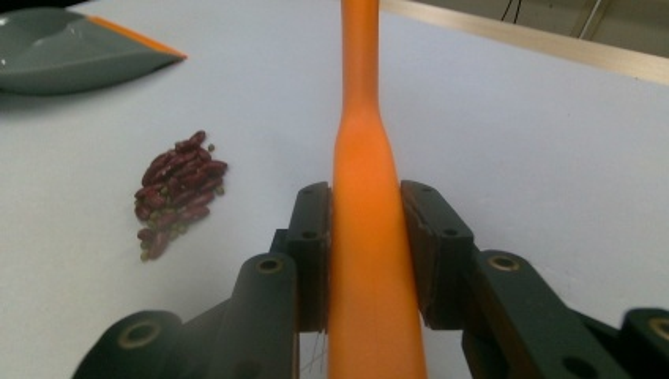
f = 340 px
[request] is the spot at (79, 190) nearer to camera compared to the spot at (437, 281)
True or false?
[reply] False
[request] How far into the scene is the spot at (336, 285), counting from the camera? Reply in plain English.
[reply] In this image, the depth of the spot at (336, 285) is roughly 0.081 metres.
[request] Is distance camera to the spot at (305, 163) smaller than 0.5 metres? True or false?
[reply] True
[request] Who is nearer to the camera, the spot at (278, 40) or the spot at (488, 307)? Reply in plain English.
[reply] Out of the spot at (278, 40) and the spot at (488, 307), closest to the camera is the spot at (488, 307).
